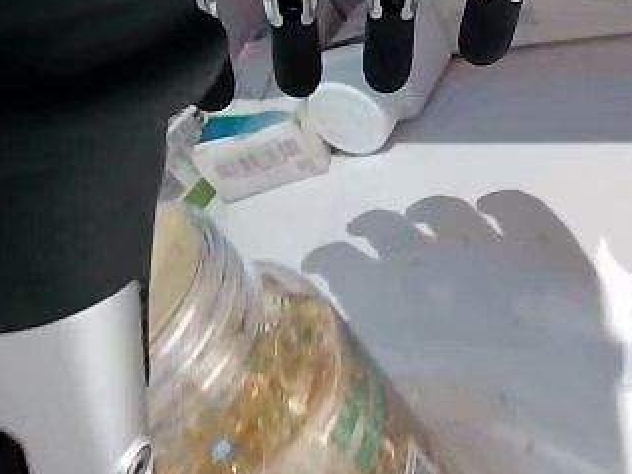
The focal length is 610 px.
**Question:** Is the surface at (387, 123) further back in the scene than the surface at (12, 187)?
**Answer:** Yes.

**Question:** Can you tell me which is farther away, the surface at (434, 26) or the surface at (302, 86)?
**Answer:** surface at (434, 26)

**Question:** Say how far the surface at (12, 187) is from the surface at (282, 385). Report lengths in mm. A rough figure will do.
**Answer:** 62

**Question:** What is the distance between the camera and the surface at (282, 385)? Report lengths in mm. A rough figure will do.
**Answer:** 106

**Question:** How far is the surface at (74, 399) away from the surface at (387, 123)? Report lengths in mm. A rough figure will do.
**Answer:** 192

**Question:** please estimate depth for the surface at (78, 409)
Report lengths in mm. A rough figure will do.
**Answer:** 71

